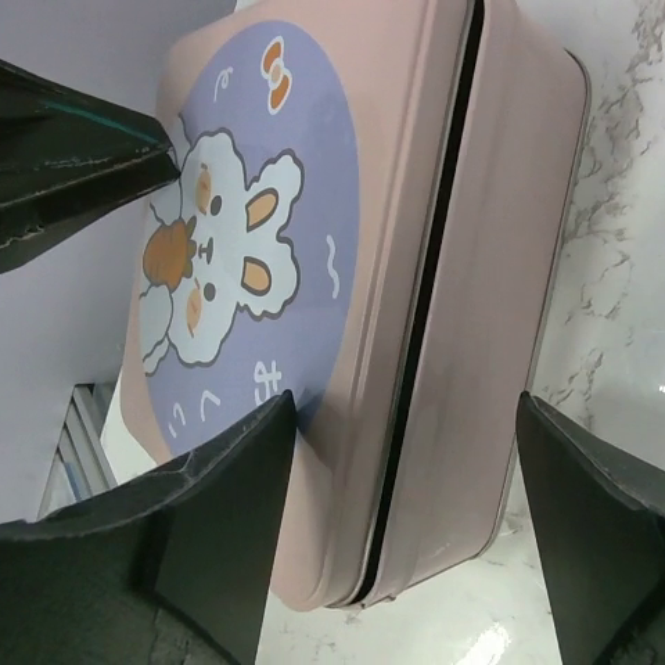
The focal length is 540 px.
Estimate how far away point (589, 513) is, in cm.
9.1
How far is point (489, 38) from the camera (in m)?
0.13
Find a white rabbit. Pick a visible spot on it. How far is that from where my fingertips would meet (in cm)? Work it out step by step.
Where the fingertips would meet: pixel (404, 409), depth ≈ 14.9 cm
White rabbit: pixel (218, 259), depth ≈ 19.0 cm
Ahead = object depth - fingertip depth = 19.0 - 14.9 = 4.1 cm
Right of the fingertips ≈ -6.6 cm
Down from the fingertips ≈ -4.7 cm
Total distance = √(ahead² + right² + down²) = √(4.1² + (-6.6)² + (-4.7)²) = 9.1 cm
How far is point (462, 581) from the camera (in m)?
0.20
